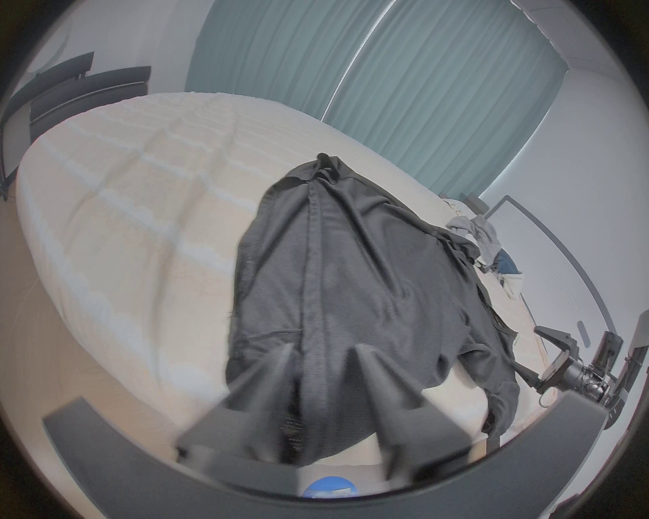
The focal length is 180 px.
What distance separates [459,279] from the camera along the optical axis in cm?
30.6

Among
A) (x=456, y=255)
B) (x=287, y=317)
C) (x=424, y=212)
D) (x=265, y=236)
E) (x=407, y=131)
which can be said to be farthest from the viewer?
(x=407, y=131)

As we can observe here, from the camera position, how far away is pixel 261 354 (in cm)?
8.5

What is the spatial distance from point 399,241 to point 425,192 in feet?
3.07

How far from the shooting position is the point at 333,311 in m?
0.12

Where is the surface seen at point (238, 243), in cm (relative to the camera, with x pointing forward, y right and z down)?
(12.9, -6.7, -1.3)

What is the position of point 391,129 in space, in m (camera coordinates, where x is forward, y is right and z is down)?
(1.214, 0.571, -1.093)

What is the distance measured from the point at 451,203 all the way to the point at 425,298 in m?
1.41

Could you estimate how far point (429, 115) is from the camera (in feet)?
3.45

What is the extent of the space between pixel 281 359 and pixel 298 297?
0.187ft

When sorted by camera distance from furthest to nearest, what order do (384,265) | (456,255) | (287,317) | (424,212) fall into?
1. (424,212)
2. (456,255)
3. (384,265)
4. (287,317)

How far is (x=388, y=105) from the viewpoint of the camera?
42.69 inches

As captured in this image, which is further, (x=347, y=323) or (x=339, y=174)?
(x=339, y=174)

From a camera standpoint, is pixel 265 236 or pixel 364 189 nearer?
pixel 265 236

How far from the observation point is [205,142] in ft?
0.67

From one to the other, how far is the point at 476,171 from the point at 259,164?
6.627 feet

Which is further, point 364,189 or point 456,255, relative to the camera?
point 456,255

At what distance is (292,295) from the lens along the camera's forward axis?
0.12m

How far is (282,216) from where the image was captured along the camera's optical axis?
16.3cm

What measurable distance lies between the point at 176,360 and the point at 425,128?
183.0 centimetres

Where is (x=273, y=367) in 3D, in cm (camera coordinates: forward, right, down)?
(6.0, -1.9, 4.2)

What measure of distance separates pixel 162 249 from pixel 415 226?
405 millimetres

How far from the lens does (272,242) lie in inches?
5.46
